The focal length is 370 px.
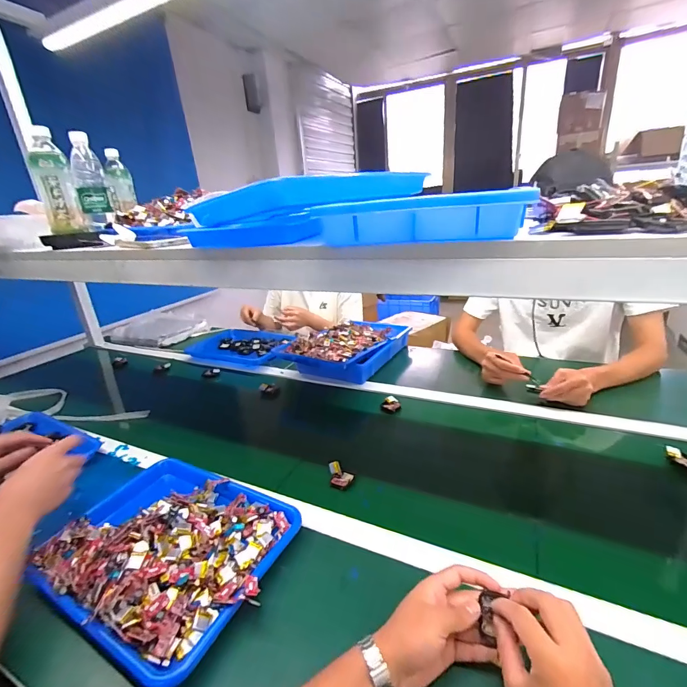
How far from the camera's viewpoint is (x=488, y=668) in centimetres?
37.0

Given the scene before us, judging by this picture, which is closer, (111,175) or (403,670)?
(403,670)

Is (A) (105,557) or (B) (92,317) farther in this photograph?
(B) (92,317)

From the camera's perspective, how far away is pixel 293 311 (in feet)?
4.17

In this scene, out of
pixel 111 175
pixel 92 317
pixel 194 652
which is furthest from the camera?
pixel 92 317

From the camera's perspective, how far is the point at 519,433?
2.916ft

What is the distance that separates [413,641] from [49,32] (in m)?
1.69

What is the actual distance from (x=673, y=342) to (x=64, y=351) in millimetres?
3363

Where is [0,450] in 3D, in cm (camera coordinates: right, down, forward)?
(-57.0, 17.8, 61.2)

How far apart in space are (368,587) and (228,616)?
17.3 centimetres

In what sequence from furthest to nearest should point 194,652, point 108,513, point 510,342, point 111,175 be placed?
point 510,342 → point 111,175 → point 108,513 → point 194,652

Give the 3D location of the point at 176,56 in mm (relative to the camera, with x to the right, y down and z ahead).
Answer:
(-914, -1574, 2020)

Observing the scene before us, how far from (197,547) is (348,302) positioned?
3.271ft

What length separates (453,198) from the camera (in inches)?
13.46

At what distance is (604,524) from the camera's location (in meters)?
1.05

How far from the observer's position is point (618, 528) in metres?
1.03

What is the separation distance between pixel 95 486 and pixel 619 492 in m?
1.30

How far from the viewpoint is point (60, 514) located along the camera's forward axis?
613 mm

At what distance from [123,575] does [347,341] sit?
2.159 feet

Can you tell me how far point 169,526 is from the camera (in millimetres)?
516

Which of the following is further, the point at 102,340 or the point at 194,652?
the point at 102,340

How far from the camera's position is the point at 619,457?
1036mm

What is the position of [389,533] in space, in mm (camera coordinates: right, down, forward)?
(68, 279, 540)
